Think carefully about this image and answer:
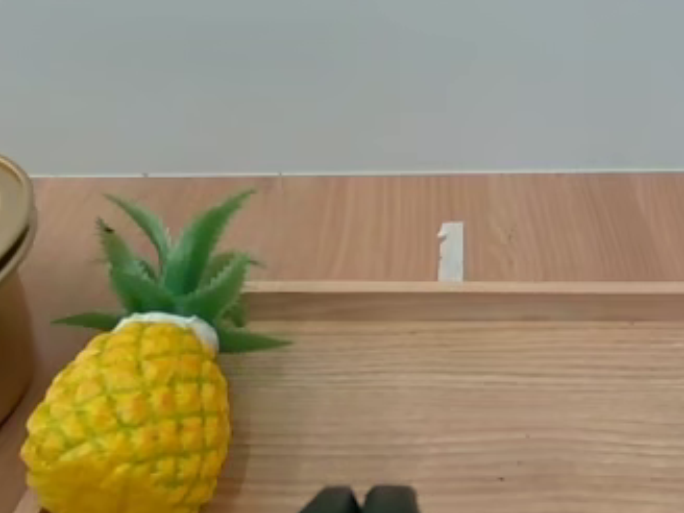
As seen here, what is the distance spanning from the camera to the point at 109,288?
408mm

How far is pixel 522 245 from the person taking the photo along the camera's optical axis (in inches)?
16.04

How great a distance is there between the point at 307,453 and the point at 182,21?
26.5 centimetres

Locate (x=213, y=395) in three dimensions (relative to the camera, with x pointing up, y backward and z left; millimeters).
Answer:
(-43, -254, 39)

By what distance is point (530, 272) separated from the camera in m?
0.386

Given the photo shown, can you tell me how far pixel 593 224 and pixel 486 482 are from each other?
20.0 centimetres

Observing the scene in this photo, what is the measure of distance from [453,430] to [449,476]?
0.073 feet

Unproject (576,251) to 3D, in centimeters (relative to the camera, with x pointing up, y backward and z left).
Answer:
(0.3, -39.7, -11.8)

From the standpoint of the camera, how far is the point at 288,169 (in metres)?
0.496

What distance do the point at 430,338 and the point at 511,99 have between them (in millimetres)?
180

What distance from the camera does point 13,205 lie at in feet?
1.065

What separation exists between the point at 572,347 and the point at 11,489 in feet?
0.710

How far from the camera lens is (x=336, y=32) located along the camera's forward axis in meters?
0.444

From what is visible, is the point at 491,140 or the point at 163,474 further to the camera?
the point at 491,140

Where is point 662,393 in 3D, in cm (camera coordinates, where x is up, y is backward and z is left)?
(-5.2, -29.2, -12.2)

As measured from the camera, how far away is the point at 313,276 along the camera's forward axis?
0.401m

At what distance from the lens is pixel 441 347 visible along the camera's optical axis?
32.9 cm

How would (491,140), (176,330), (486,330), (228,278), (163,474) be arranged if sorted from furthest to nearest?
(491,140) > (486,330) > (228,278) > (176,330) > (163,474)

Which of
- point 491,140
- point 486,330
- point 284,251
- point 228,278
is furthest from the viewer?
point 491,140

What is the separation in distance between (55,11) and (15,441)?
0.243 metres

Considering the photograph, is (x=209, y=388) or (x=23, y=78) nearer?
(x=209, y=388)

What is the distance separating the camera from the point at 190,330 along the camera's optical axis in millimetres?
270
